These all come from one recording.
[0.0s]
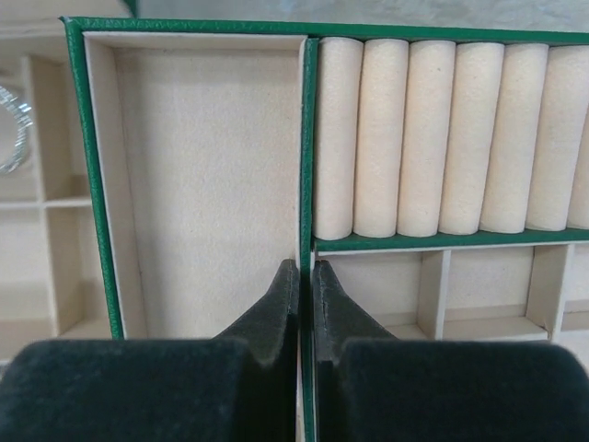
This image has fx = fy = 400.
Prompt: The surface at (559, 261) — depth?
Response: 142 mm.

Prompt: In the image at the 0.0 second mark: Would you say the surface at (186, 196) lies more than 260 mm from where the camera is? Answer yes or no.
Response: No.

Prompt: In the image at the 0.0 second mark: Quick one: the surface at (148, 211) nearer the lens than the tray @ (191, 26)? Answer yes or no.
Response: No.

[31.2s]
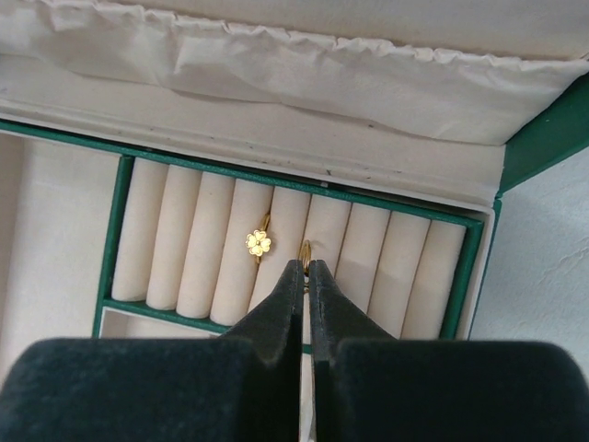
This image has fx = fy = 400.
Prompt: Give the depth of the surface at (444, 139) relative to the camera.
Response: 149 mm.

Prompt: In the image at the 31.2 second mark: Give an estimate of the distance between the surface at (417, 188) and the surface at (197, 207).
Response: 90 mm.

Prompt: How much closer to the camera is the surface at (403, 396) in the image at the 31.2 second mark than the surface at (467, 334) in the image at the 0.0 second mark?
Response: 123 mm.

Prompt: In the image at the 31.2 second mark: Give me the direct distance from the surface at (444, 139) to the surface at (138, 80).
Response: 120 mm.

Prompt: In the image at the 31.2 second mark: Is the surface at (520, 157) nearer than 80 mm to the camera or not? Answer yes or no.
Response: No.

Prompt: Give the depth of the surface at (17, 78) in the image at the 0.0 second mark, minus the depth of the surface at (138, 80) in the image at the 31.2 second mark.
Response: 81 mm.

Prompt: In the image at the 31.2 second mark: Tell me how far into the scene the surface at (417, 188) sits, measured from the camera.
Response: 152 mm.

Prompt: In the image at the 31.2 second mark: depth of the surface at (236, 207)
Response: 167 mm.

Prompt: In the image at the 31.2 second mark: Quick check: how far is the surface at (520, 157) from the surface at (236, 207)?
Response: 108 mm.

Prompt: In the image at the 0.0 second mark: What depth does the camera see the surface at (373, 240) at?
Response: 131 mm.

